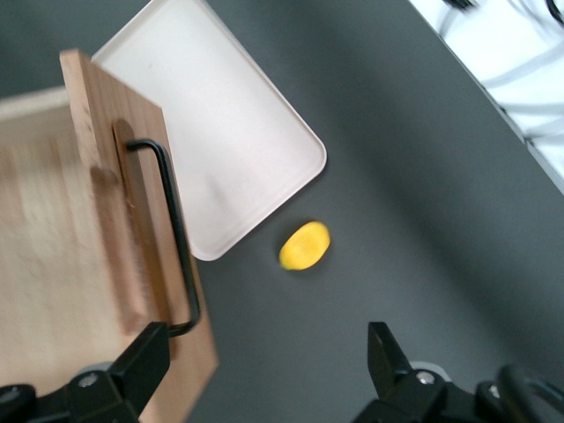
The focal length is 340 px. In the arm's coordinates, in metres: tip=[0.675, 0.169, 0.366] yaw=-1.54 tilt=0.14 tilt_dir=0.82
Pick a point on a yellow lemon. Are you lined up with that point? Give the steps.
Yellow lemon: at (306, 246)
Going straight down, the gripper lands at: (304, 241)
Offset right in the image ~ 0.003 m
Offset up in the image ~ -0.007 m
Image right, in the arm's axes = (cos(yaw), sin(yaw)) = (cos(-1.54), sin(-1.54)) = (0.031, -1.000)
Image up, in the arm's axes = (-sin(yaw), cos(yaw)) = (1.000, 0.031)
Move = offset right * image right + offset up * image up = 0.003 * (0.031, -1.000) + (-0.007) * (1.000, 0.031) = (-0.007, -0.003) m
Goal = tip + move = (0.675, 0.169) + (-0.007, -0.003) = (0.668, 0.166) m
Distance to move = sqrt((-0.007)**2 + (-0.003)**2) = 0.008 m
Lined up (within 0.02 m)? 0.008 < 0.02, so yes
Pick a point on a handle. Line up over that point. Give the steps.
Handle: at (137, 144)
Going straight down, the gripper lands at: (304, 241)
Offset right in the image ~ -0.125 m
Offset up in the image ~ 0.107 m
Image right, in the arm's axes = (cos(yaw), sin(yaw)) = (cos(-1.54), sin(-1.54)) = (0.031, -1.000)
Image up, in the arm's axes = (-sin(yaw), cos(yaw)) = (1.000, 0.031)
Move = offset right * image right + offset up * image up = -0.125 * (0.031, -1.000) + 0.107 * (1.000, 0.031) = (0.103, 0.128) m
Goal = tip + move = (0.675, 0.169) + (0.103, 0.128) = (0.778, 0.297) m
Distance to move = sqrt(0.103**2 + 0.128**2) = 0.164 m
Lined up to begin with (within 0.02 m)? 0.164 >= 0.02, so no
